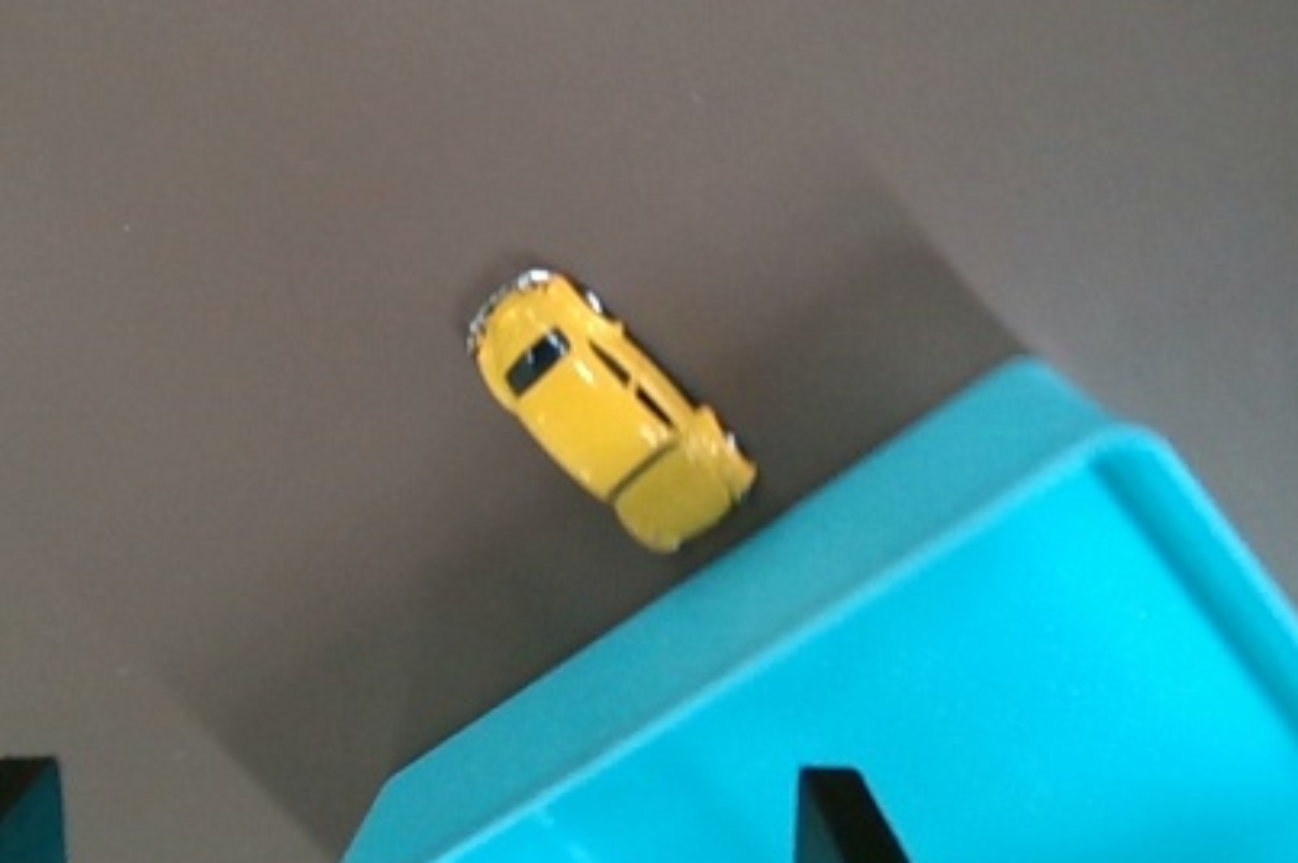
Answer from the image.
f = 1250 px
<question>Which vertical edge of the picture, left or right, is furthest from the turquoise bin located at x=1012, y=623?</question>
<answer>Left</answer>
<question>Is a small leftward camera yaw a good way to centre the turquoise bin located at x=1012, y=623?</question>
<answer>No</answer>
